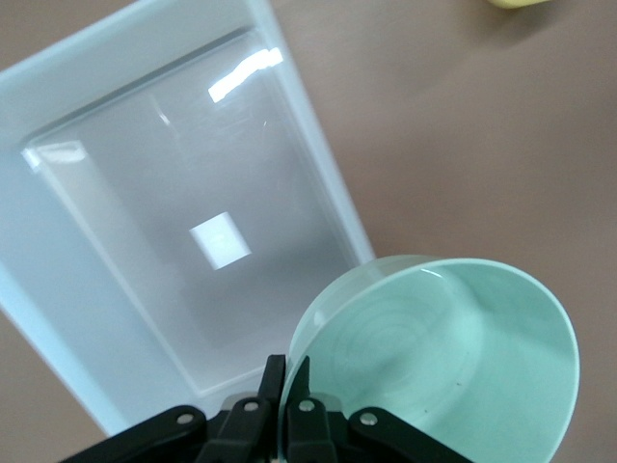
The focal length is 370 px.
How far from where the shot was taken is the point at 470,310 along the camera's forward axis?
175 mm

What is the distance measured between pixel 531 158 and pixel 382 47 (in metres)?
0.169

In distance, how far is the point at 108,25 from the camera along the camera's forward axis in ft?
0.658

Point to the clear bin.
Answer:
(145,241)

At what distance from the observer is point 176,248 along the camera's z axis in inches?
13.62

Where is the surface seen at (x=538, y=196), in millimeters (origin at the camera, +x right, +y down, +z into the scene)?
(213, -37, 348)

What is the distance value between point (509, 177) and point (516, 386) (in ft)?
0.775

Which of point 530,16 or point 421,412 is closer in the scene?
point 421,412

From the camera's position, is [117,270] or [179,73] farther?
[117,270]

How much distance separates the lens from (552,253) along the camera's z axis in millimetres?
367

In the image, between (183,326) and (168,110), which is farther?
(183,326)

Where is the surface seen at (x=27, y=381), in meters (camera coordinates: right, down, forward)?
(-0.294, 0.151, 0.383)

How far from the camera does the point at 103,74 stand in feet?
0.851

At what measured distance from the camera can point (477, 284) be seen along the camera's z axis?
165 millimetres

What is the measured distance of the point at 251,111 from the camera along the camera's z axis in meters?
0.311

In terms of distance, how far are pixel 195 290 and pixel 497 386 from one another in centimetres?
27.6

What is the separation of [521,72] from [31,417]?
23.13 inches

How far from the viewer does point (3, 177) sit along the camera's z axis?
0.978 ft
